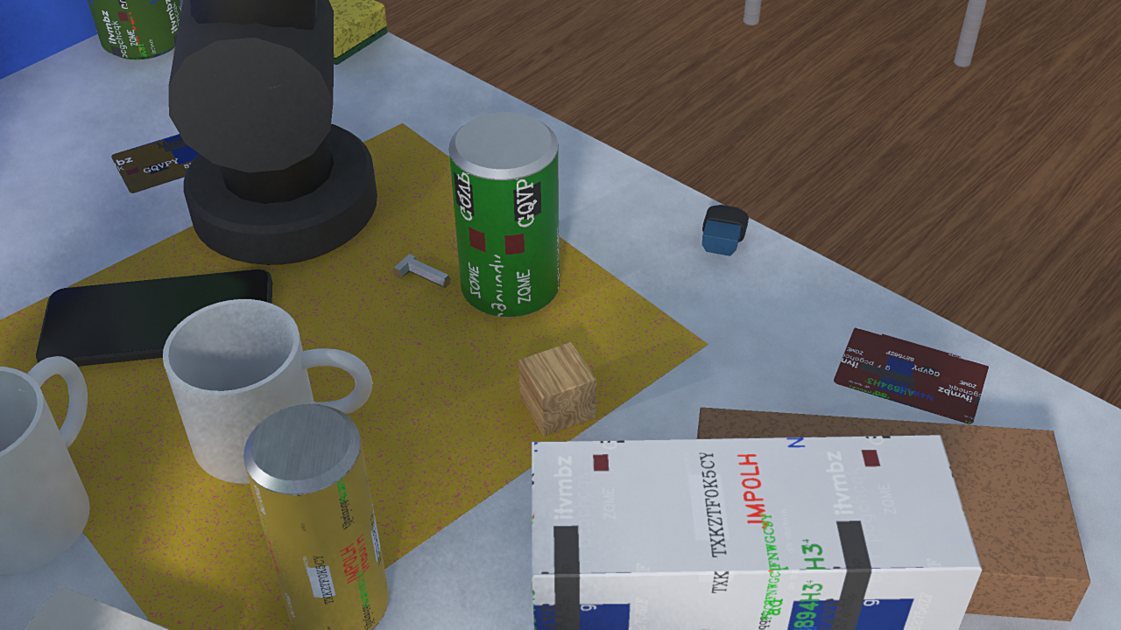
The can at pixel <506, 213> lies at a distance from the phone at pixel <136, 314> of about 26 centimeters.
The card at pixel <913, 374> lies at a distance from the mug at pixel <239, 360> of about 41 centimeters.
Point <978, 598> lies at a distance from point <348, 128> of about 58 centimeters.
